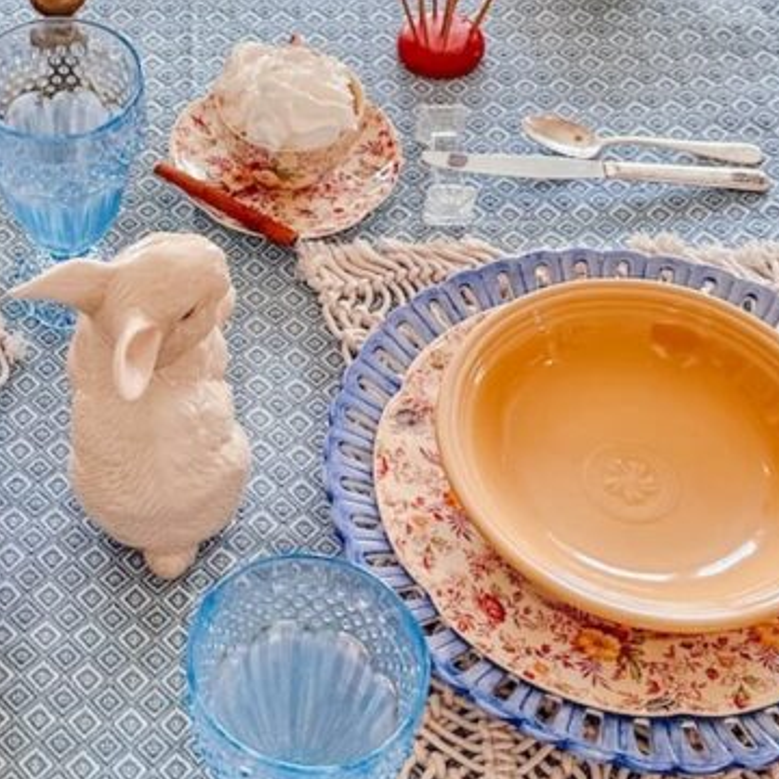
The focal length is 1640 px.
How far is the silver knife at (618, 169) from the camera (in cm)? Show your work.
Edge pixels: (428, 162), (767, 178)
Real size parallel to the image plane: about 21.5 cm
Size in the image = sqrt((767 - 428)^2 + (178 - 162)^2) = 339 px
Distance from the camera = focal length * real size / size in the image = 1640 * 21.5 / 339 = 104.0 cm
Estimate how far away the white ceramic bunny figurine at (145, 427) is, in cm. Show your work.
Edge pixels: (74, 258), (177, 579)
Real size parallel to the image plane: about 16.5 cm
Size in the image = sqrt((177 - 74)^2 + (579 - 258)^2) = 337 px
Distance from the camera = focal length * real size / size in the image = 1640 * 16.5 / 337 = 80.3 cm
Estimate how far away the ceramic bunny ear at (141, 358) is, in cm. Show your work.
Edge pixels: (146, 318), (123, 400)
Real size parallel to the image plane: about 3.9 cm
Size in the image = sqrt((146 - 123)^2 + (400 - 318)^2) = 85 px
Distance from the camera = focal length * real size / size in the image = 1640 * 3.9 / 85 = 75.2 cm
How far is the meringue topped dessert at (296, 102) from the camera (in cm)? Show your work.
Edge pixels: (209, 108), (366, 108)
Real size parallel to the image plane: about 9.7 cm
Size in the image = 366 - 209 = 157 px
Distance from the camera = focal length * real size / size in the image = 1640 * 9.7 / 157 = 101.3 cm
